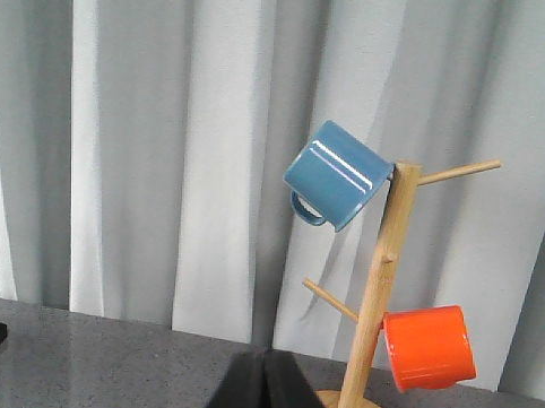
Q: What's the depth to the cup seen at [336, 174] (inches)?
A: 17.4 in.
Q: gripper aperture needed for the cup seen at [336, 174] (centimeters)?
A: 6.5 cm.
